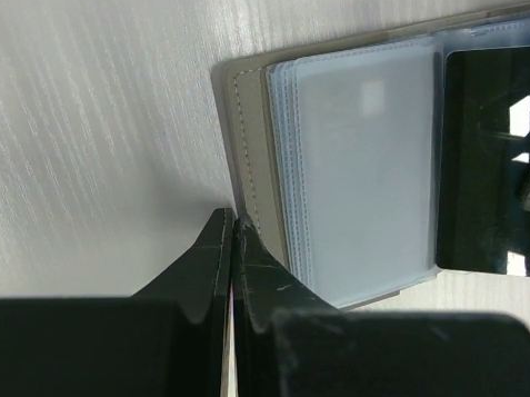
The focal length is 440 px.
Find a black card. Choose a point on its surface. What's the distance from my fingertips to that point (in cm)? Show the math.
Where the fingertips would meet: pixel (230, 224), depth ≈ 14.9 cm
Black card: pixel (509, 118), depth ≈ 14.1 cm
Forward = object depth - fingertip depth = 14.1 - 14.9 = -0.8 cm
Right of the fingertips ≈ 9.2 cm
Down from the fingertips ≈ -3.6 cm
Distance = √(forward² + right² + down²) = √((-0.8)² + 9.2² + (-3.6)²) = 9.9 cm
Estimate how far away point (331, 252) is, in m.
0.160
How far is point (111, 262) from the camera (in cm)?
14.4
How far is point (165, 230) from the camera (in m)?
0.146
